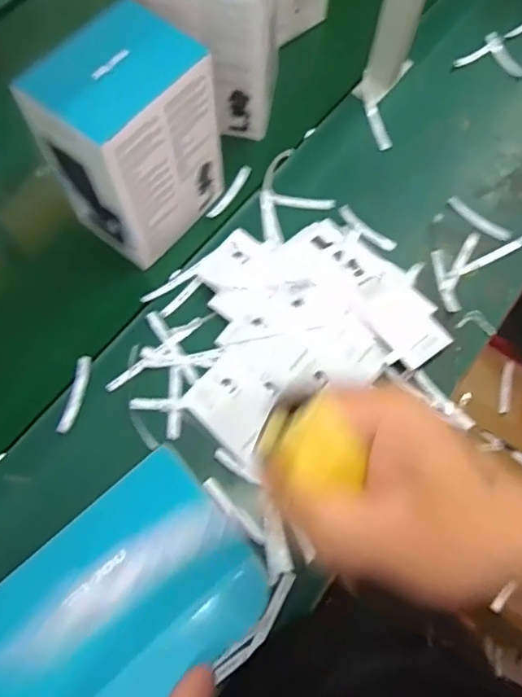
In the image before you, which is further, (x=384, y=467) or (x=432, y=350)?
(x=432, y=350)

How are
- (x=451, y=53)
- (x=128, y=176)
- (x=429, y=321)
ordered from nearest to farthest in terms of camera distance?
(x=128, y=176) < (x=429, y=321) < (x=451, y=53)

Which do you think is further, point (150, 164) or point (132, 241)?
point (132, 241)

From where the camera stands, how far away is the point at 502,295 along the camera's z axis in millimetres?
662

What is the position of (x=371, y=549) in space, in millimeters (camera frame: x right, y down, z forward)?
(39, 69, 195)

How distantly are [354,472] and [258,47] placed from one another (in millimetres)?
559

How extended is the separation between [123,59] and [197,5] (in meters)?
0.114

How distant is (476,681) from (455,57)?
31.55 inches

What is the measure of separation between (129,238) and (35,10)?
0.511 metres

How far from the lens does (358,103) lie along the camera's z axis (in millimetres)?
756

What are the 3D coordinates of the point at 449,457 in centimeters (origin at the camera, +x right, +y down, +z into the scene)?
(6.9, 3.9, 20.1)

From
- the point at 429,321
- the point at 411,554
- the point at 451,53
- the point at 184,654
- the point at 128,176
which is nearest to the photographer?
the point at 411,554

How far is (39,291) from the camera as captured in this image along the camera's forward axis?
4.306 ft

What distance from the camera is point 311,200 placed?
705 mm

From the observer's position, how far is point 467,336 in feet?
2.130

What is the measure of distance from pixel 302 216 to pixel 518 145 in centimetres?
33.6

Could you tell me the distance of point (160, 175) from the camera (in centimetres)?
56.1

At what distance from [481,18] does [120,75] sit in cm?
62.9

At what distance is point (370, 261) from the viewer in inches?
26.48

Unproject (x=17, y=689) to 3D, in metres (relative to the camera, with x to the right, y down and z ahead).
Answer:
(-0.123, 0.171, 0.294)

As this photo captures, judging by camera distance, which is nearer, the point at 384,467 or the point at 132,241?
the point at 384,467

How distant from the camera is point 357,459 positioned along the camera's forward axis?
201 millimetres

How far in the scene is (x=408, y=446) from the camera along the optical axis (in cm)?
20.1
